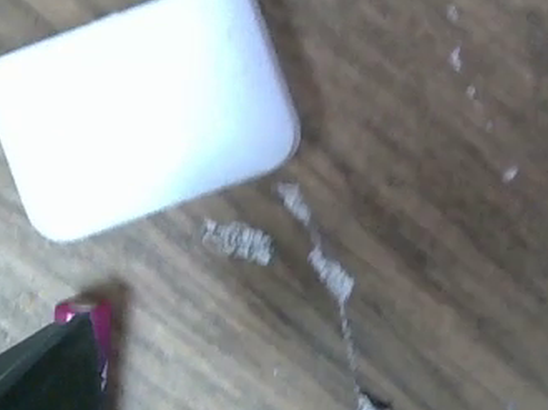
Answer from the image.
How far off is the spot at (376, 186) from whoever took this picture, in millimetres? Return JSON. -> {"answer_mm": 129}
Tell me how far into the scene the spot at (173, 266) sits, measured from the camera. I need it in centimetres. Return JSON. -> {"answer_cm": 13.7}
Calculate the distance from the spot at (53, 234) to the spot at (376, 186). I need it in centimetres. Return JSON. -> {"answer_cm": 6.2}
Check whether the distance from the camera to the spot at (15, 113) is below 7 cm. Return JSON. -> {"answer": false}
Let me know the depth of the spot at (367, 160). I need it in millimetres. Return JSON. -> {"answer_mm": 128}
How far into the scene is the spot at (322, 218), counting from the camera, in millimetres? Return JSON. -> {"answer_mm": 131}
